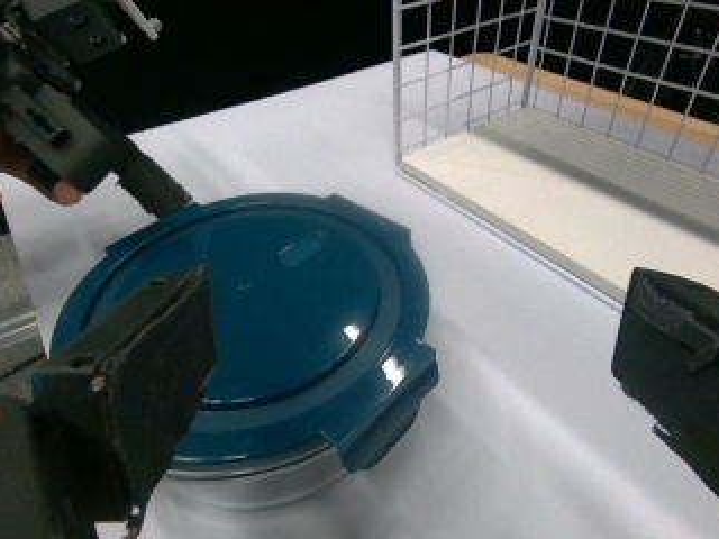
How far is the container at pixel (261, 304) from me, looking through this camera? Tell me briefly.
The camera sees the container at pixel (261, 304) at a depth of 0.188 m.

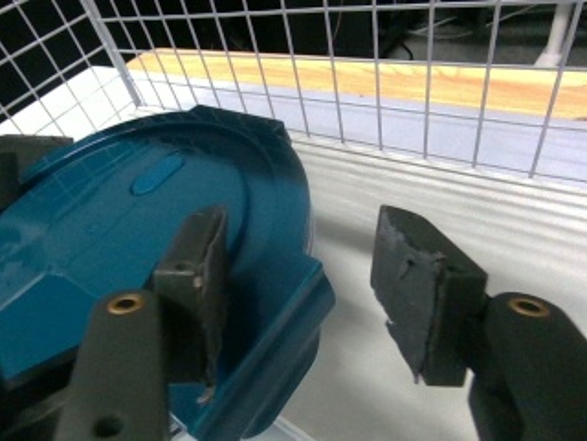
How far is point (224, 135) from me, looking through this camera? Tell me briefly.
The camera sees point (224, 135) at a depth of 0.157 m.

